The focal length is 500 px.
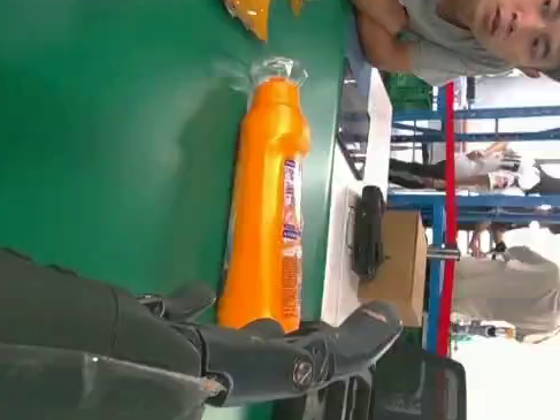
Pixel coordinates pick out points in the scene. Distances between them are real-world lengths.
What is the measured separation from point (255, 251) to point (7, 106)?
25.0cm

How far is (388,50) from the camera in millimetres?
994

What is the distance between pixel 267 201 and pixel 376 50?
663mm

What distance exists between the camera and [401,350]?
1.70 metres

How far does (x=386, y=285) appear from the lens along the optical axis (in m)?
1.03

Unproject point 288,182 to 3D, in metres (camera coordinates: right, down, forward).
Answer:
(0.008, -0.027, 0.480)

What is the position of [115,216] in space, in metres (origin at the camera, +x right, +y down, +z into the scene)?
(-0.113, 0.005, 0.342)

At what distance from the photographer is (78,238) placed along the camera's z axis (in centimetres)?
31.0

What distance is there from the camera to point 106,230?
0.33 meters

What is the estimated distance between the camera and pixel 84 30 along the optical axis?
307 mm

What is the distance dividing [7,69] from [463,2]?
0.75m

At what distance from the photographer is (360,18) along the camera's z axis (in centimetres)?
96.9

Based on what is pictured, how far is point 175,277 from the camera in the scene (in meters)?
0.41

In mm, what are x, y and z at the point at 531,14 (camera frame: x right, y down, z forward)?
(366, -285, 712)

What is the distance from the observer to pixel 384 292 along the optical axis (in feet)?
3.36
